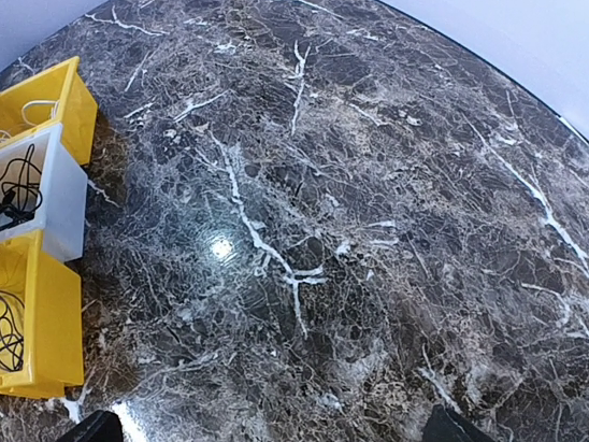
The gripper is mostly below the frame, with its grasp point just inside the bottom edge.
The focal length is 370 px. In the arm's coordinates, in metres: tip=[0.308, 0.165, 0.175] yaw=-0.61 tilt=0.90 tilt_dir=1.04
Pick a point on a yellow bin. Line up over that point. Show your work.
Yellow bin: pixel (65, 97)
Going straight down, the gripper lands at: (296, 424)
Gap right in the image ≈ -0.225 m
Gap up in the image ≈ 0.285 m
Image right, in the arm's axes = (cos(yaw), sin(yaw)) = (cos(-0.61), sin(-0.61)) = (0.820, -0.573)
Image up, in the arm's axes = (-sin(yaw), cos(yaw)) = (0.573, 0.820)
Move = gap right × image right + gap up × image up = -0.225 × (0.820, -0.573) + 0.285 × (0.573, 0.820) = (-0.021, 0.363) m
Goal = tip + move = (0.308, 0.165) + (-0.021, 0.363) = (0.287, 0.528) m
Distance to move = √((-0.021)² + 0.363²) = 0.364 m
Lined up before moving (within 0.02 m)? 0.364 ≥ 0.02, so no
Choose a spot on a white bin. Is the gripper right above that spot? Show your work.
White bin: pixel (60, 215)
Going straight down, the gripper lands at: (296, 424)
Gap right in the image ≈ -0.202 m
Gap up in the image ≈ 0.159 m
Image right, in the arm's axes = (cos(yaw), sin(yaw)) = (cos(-0.61), sin(-0.61)) = (0.820, -0.573)
Image up, in the arm's axes = (-sin(yaw), cos(yaw)) = (0.573, 0.820)
Move = gap right × image right + gap up × image up = -0.202 × (0.820, -0.573) + 0.159 × (0.573, 0.820) = (-0.075, 0.246) m
Goal = tip + move = (0.308, 0.165) + (-0.075, 0.246) = (0.233, 0.411) m
Distance to move = √((-0.075)² + 0.246²) = 0.257 m
Lined up (within 0.02 m)? 0.257 ≥ 0.02, so no
